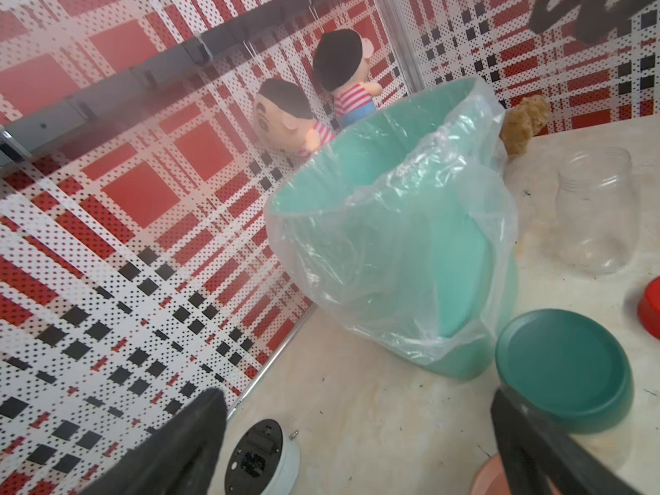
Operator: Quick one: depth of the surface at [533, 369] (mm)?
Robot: Approximately 191 millimetres.
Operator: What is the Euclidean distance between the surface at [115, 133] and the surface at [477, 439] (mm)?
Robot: ~586 millimetres
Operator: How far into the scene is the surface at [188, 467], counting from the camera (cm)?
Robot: That's 7.7 centimetres.
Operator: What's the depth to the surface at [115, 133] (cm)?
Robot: 42.5 centimetres or so.
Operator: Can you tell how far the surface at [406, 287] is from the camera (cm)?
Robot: It's roughly 21.8 centimetres from the lens.
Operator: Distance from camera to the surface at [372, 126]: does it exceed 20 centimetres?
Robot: yes
